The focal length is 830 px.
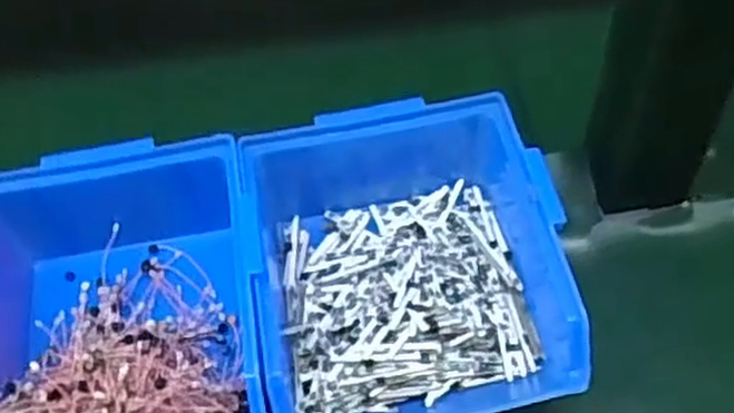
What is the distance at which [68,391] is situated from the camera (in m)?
0.325

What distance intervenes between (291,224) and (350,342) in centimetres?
7.7

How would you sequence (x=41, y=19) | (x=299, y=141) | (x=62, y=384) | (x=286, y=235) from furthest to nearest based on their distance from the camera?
(x=41, y=19) > (x=286, y=235) > (x=299, y=141) > (x=62, y=384)

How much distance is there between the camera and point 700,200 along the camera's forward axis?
40.6cm

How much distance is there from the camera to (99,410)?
0.320 m

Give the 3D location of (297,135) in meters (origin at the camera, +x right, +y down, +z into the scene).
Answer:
(-0.030, -0.031, 0.366)

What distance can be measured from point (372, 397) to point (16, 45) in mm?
889

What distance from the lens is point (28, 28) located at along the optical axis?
106.4 centimetres

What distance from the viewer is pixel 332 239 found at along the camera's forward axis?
402 mm

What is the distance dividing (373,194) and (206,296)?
0.097 m

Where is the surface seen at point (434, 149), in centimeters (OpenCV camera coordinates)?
(3.5, -2.9, 42.1)

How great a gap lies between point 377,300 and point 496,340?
2.20 inches

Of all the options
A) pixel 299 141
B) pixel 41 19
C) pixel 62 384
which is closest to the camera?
pixel 62 384

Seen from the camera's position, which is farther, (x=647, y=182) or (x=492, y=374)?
(x=647, y=182)

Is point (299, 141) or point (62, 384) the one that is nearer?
point (62, 384)

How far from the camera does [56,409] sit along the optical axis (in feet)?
1.043

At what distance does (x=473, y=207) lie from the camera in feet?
1.329

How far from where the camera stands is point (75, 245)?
40.3 centimetres

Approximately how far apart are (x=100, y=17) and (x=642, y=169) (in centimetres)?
86.6

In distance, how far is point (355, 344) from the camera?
1.162 ft

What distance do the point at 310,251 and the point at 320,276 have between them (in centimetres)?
1.7

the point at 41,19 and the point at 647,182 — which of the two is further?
the point at 41,19

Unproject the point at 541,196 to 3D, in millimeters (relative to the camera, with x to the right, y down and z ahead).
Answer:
(71, -4, 337)
